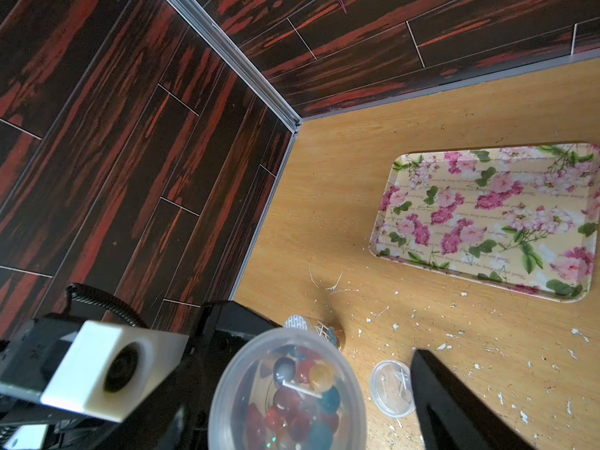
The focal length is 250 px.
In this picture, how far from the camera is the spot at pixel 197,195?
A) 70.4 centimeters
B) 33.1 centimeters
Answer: A) 70.4 centimeters
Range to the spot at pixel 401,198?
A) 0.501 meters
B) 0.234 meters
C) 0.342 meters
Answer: A) 0.501 meters
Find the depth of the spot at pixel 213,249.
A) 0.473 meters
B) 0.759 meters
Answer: B) 0.759 meters
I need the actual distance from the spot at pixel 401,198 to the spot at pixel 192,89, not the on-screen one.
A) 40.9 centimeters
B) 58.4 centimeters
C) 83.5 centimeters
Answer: B) 58.4 centimeters
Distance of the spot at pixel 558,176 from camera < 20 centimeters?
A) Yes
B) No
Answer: B) No
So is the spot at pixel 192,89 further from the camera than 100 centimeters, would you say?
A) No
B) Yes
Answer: A) No
